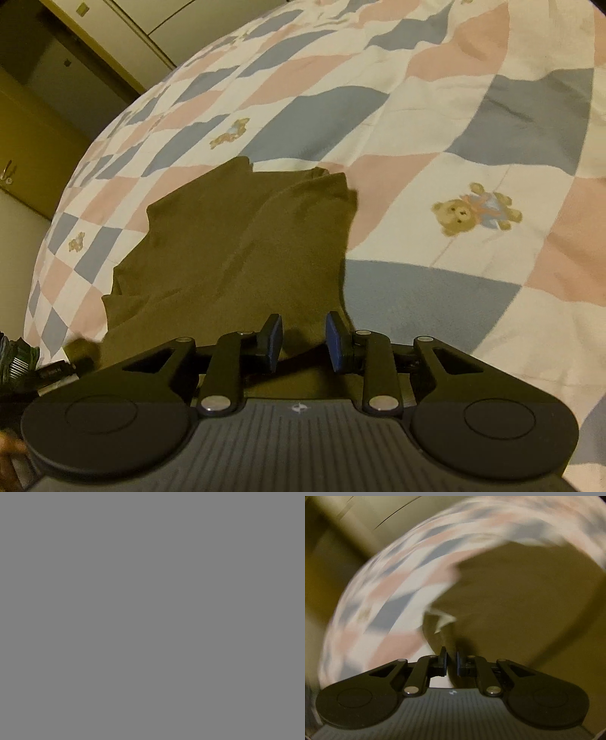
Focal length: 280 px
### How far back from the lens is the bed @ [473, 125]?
Approximately 21.4 cm.

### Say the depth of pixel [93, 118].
Approximately 234.2 cm.

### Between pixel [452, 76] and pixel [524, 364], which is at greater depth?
Pixel [452, 76].

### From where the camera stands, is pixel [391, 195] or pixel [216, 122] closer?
Pixel [391, 195].

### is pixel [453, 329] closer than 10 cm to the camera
Nope.

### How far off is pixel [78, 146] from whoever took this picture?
Approximately 165.0 cm.

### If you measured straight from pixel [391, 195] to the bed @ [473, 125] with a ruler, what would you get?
Approximately 12.0 cm.

